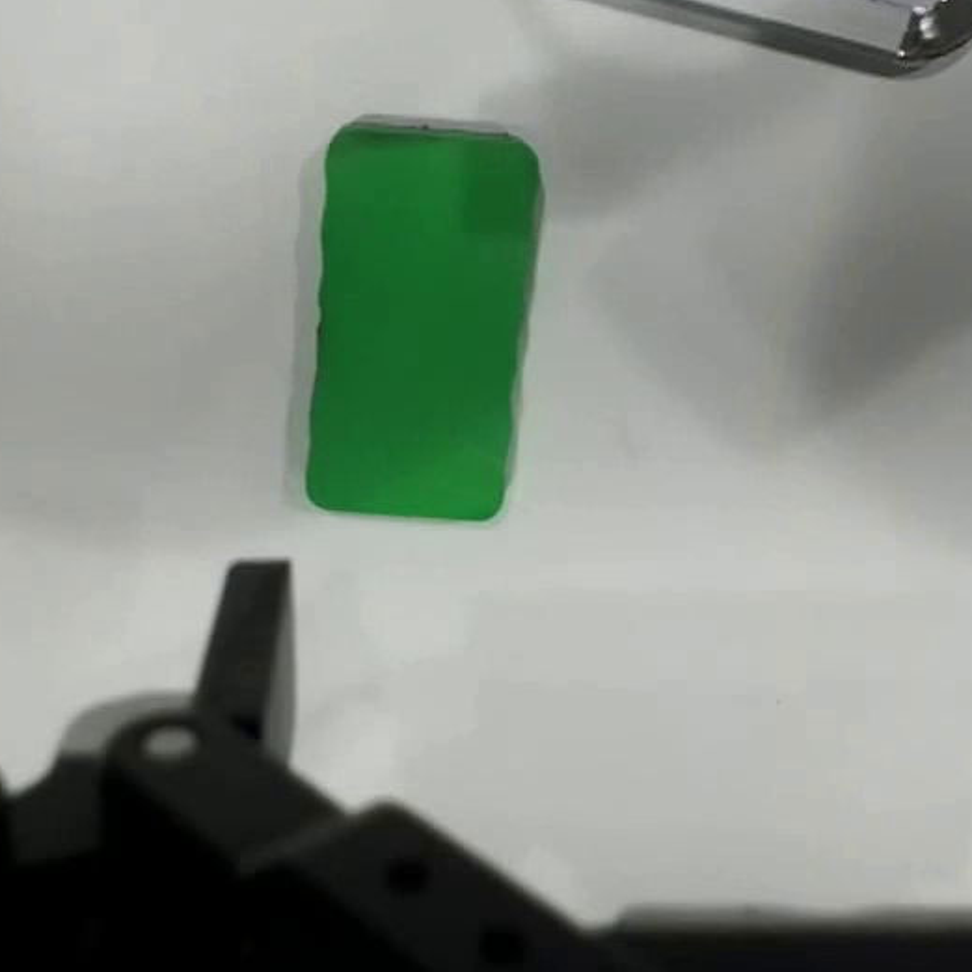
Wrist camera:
<question>Set the gripper width for the green eraser: how wide is it (cm)? Answer in JSON.</question>
<answer>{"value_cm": 5.5}</answer>
<question>Depth reading at the green eraser (cm)? Answer in JSON.</question>
<answer>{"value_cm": 35.1}</answer>
<question>Looking at this picture, how long is the green eraser (cm)? Answer in JSON.</question>
<answer>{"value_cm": 10.4}</answer>
